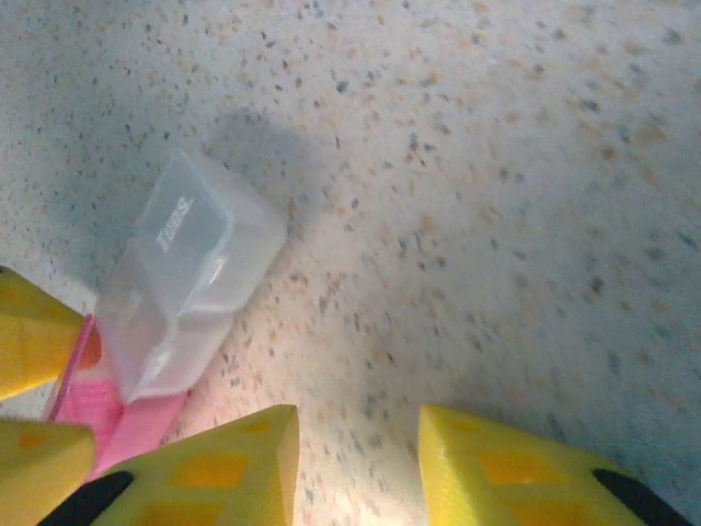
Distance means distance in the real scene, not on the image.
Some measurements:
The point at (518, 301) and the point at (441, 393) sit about 2.6 cm from each other.
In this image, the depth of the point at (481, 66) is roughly 9.3 cm.
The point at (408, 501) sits 9.7 cm from the camera.
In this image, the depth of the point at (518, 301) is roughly 8.7 cm.
